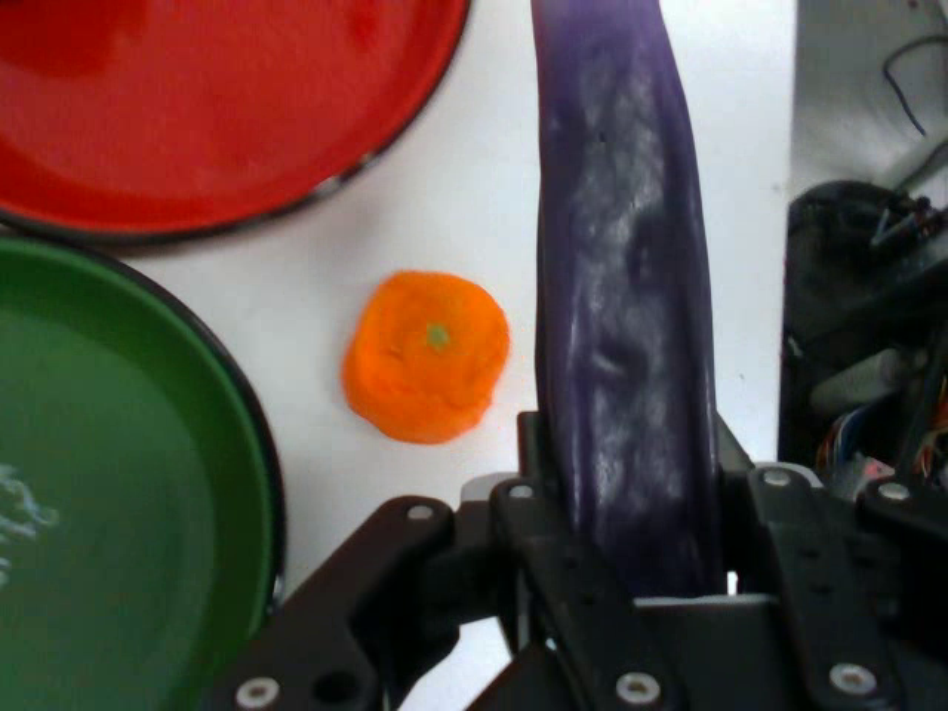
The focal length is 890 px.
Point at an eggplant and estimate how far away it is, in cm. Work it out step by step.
Position in the image: (630, 296)
Edges: (538, 300), (709, 293)
Size in pixels = sqrt((709 - 538)**2 + (300 - 293)**2) = 171 px
Physical size ~ 3.2 cm
Distance = focal length * physical size / size in pixels = 890 * 3.2 / 171 = 16.7 cm
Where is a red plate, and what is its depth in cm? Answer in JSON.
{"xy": [224, 104], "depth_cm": 35.5}
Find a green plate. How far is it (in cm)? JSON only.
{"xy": [104, 491], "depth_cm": 31.5}
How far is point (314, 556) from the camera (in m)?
0.332
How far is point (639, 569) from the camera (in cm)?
15.6
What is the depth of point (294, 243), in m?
0.356
